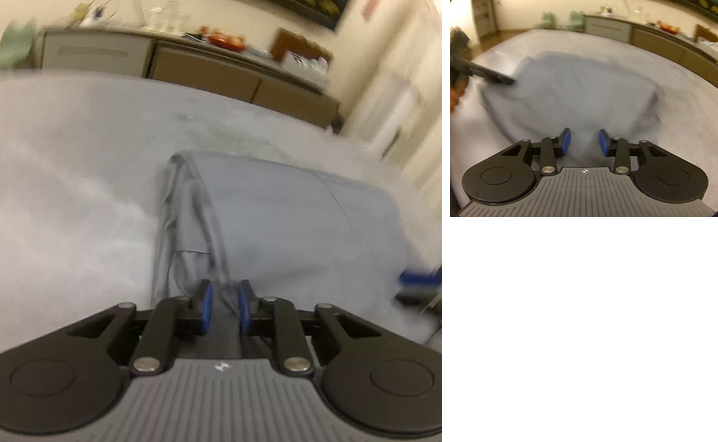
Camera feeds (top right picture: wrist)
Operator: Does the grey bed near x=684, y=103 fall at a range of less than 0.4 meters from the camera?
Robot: yep
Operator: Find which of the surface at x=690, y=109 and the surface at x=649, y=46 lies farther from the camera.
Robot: The surface at x=649, y=46 is the more distant one.
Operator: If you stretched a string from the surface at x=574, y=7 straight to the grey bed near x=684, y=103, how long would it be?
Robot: roughly 2.097 meters
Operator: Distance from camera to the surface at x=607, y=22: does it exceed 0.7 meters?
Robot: yep
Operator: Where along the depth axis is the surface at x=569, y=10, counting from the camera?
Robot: About 1.577 meters from the camera.
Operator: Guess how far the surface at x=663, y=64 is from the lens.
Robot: 0.355 meters or so.
